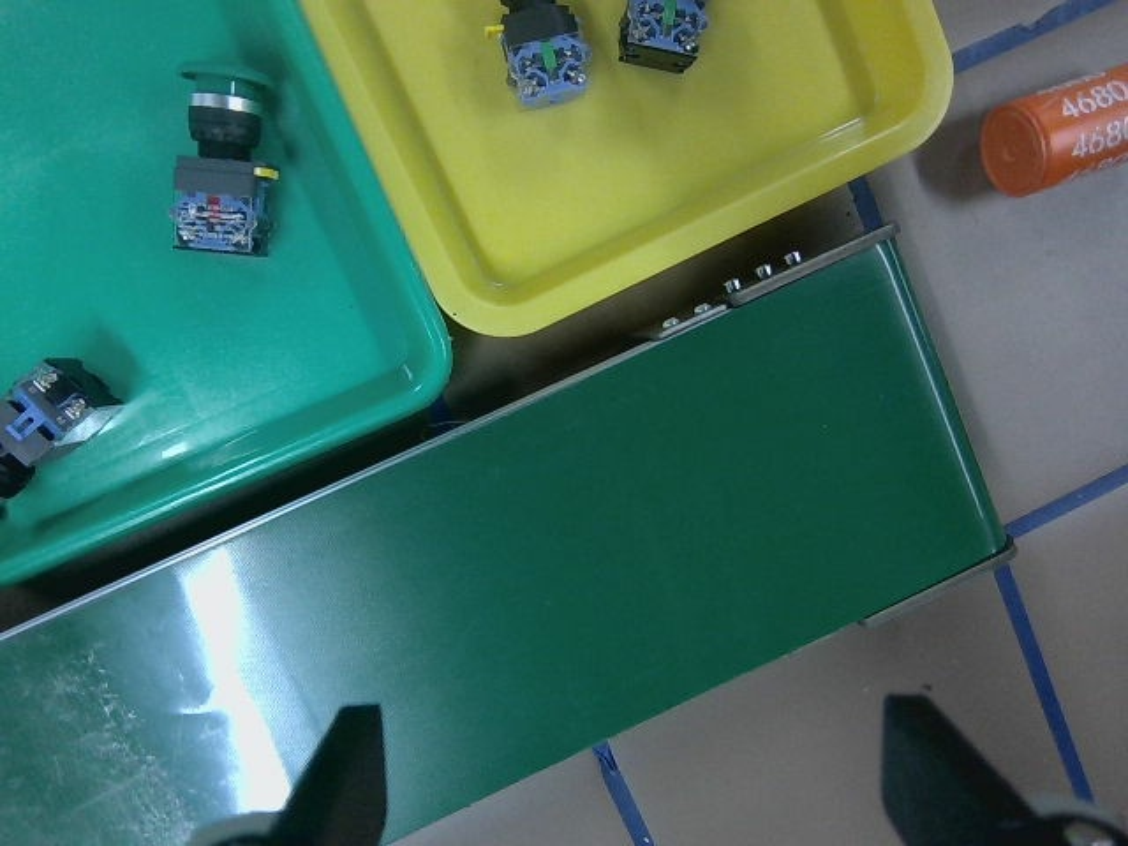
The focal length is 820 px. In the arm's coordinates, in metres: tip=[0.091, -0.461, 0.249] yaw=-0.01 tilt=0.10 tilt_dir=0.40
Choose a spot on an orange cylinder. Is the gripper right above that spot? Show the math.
Orange cylinder: pixel (1051, 136)
Going straight down, the gripper lands at: (555, 532)
Gap right in the image: about 0.231 m
Gap up in the image: about 0.167 m
Image right, in the arm's axes = (cos(yaw), sin(yaw)) = (cos(-0.01), sin(-0.01)) = (1.000, -0.010)
Image up, in the arm's axes = (-sin(yaw), cos(yaw)) = (0.010, 1.000)
Move = gap right * image right + gap up * image up = 0.231 * (1.000, -0.010) + 0.167 * (0.010, 1.000) = (0.233, 0.165) m
New position = tip + move = (0.091, -0.461) + (0.233, 0.165) = (0.324, -0.296) m
Length of the move = sqrt(0.233^2 + 0.165^2) = 0.286 m
Lined up (within 0.02 m)? 0.286 >= 0.02, so no
